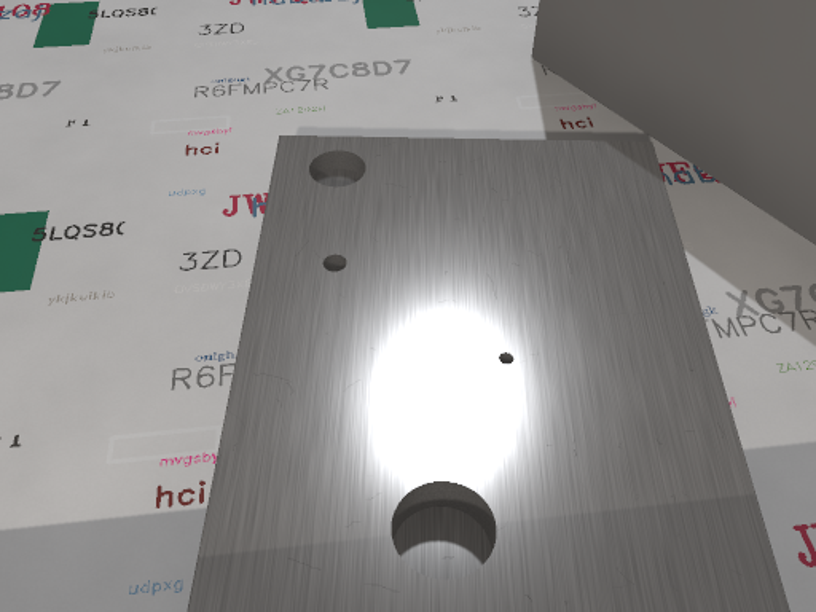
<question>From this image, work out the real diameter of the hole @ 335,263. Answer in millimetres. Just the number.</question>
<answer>8</answer>
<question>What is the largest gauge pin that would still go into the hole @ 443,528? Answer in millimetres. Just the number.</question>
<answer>28</answer>
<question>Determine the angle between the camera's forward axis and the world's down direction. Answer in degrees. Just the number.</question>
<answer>41</answer>
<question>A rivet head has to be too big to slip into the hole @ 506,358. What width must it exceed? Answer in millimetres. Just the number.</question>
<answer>5</answer>
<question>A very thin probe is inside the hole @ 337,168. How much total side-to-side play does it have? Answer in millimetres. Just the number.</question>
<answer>22</answer>
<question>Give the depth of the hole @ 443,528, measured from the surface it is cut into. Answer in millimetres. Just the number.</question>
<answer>15</answer>
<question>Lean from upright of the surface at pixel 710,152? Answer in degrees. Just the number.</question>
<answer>0</answer>
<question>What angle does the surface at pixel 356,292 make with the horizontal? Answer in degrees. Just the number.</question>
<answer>0</answer>
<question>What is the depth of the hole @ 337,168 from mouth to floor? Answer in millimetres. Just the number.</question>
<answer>9</answer>
